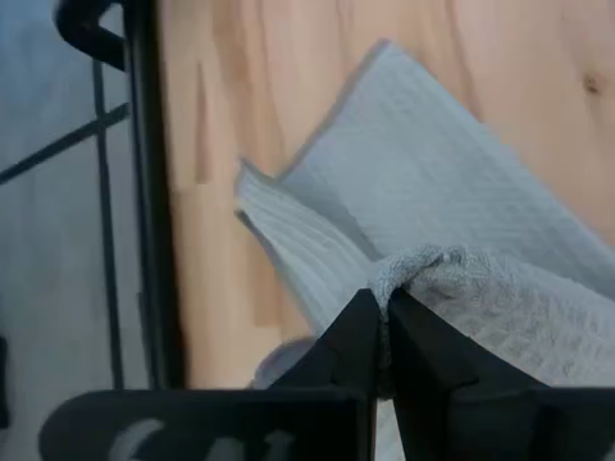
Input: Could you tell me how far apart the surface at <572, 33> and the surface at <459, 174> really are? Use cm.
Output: Straight line: 8.7 cm.
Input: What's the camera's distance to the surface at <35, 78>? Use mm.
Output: The camera is 2314 mm from the surface at <35, 78>.
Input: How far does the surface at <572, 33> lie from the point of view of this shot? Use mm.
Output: Close to 196 mm.
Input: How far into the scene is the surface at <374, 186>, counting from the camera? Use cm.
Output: That's 24.8 cm.
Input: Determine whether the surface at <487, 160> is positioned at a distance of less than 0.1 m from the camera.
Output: no
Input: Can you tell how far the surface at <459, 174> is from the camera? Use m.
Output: Its depth is about 0.220 m.
